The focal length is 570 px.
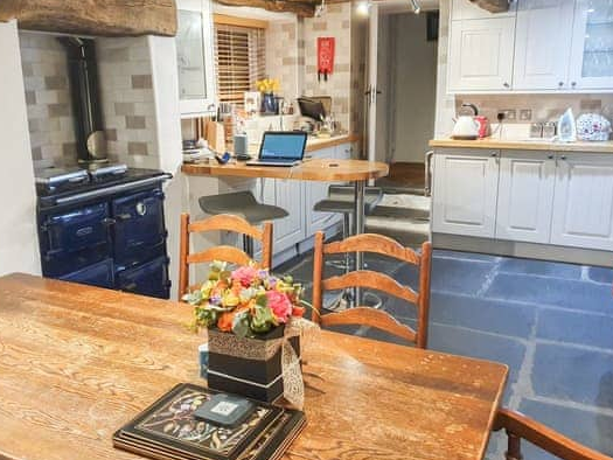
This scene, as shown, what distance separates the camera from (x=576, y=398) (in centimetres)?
269

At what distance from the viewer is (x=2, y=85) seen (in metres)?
2.49

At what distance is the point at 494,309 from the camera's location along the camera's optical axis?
12.2 feet

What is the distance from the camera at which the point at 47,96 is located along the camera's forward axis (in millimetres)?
3260

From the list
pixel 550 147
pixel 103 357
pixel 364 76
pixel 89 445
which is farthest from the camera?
pixel 364 76

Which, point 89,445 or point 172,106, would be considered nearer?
point 89,445

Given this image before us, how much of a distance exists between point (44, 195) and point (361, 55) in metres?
4.20

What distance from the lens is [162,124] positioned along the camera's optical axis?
3456 mm

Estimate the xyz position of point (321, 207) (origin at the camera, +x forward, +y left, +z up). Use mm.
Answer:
(3678, -97, 149)

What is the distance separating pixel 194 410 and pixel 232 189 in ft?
8.86

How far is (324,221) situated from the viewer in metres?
5.25

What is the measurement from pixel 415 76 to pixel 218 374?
717cm

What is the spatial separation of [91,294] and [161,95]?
70.0 inches

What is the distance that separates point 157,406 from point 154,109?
2.48 metres

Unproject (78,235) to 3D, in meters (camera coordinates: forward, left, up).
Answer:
(2.87, 1.17, -0.03)

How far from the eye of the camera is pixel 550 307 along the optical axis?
3.75 m

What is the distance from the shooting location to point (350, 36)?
5.64 metres

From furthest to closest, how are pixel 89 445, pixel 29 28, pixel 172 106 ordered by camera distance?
pixel 172 106 → pixel 29 28 → pixel 89 445

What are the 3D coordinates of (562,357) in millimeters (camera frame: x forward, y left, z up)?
(3077, -1354, -677)

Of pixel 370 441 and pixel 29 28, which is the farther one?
pixel 29 28

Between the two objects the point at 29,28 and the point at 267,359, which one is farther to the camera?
the point at 29,28

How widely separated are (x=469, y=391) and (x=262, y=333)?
1.71 ft

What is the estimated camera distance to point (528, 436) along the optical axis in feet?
4.13
